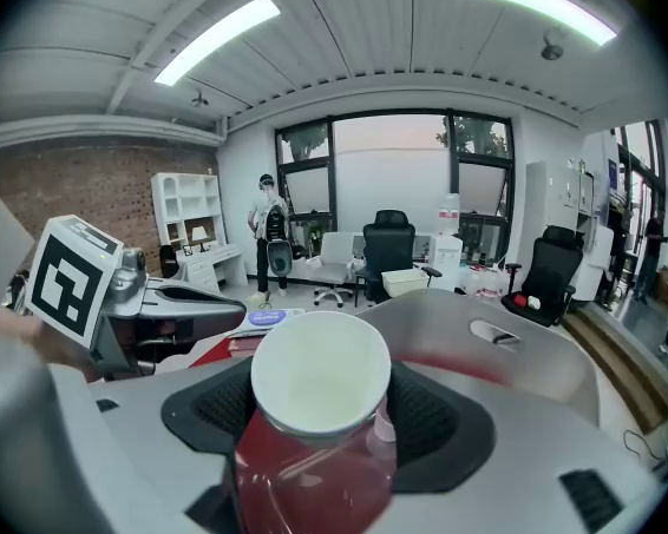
Operator: If you measured straight from the spot at <177, 216> to the spot at <320, 129> with a ruler, what would you get? Reply in plain English.
Robot: About 2.42 meters, straight-line.
Operator: How far back from the lens is the spot at <320, 129>? Reply in plain English.
Robot: It's roughly 2.35 meters from the lens.
Operator: What's the depth of the spot at <213, 257> in this frame? Reply in plain English.
Robot: It's roughly 2.16 meters from the lens.
Operator: How far into the scene is the spot at <236, 245>, counting from the camera? Reply in plain English.
Robot: I'd say 2.81 meters.
Operator: So how far away from us is the spot at <263, 200> in this picture? Reply in plain English.
Robot: The camera is 2.01 meters from the spot at <263, 200>.
Operator: Any idea how far the spot at <213, 257> is from the spot at <294, 230>? Reply in plain English.
Robot: My estimate is 1.38 meters.
